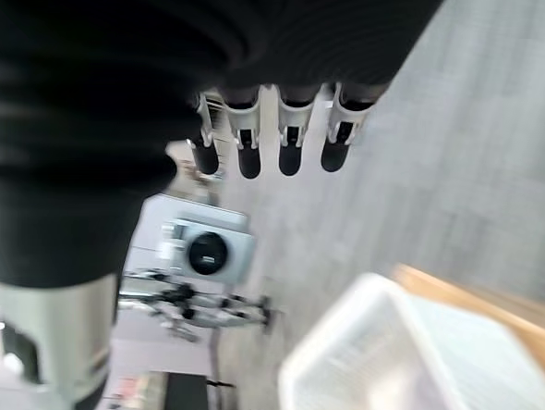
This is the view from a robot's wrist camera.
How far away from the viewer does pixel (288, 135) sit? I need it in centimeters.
The depth is 18.0 centimeters.

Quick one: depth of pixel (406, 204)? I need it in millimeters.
Pixel (406, 204) sits about 875 millimeters away.

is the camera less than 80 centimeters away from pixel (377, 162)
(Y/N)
N.

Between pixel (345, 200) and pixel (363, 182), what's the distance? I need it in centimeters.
About 10.1 centimeters, straight-line.

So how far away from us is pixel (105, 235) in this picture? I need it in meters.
The camera is 0.067 meters from pixel (105, 235).

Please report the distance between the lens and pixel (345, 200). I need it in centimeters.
About 114.7 centimeters from the camera.

